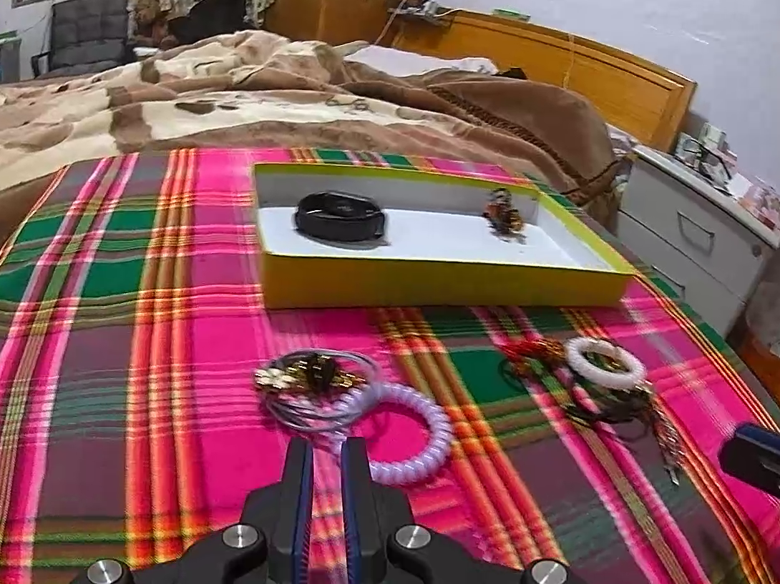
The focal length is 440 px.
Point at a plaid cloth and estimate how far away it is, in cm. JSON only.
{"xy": [87, 418], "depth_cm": 16.5}
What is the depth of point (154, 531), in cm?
13.6
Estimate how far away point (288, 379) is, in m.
0.186
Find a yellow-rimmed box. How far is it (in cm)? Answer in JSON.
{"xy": [398, 276], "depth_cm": 24.1}
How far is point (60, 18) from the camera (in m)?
1.567
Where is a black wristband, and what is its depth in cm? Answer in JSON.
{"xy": [330, 221], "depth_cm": 29.6}
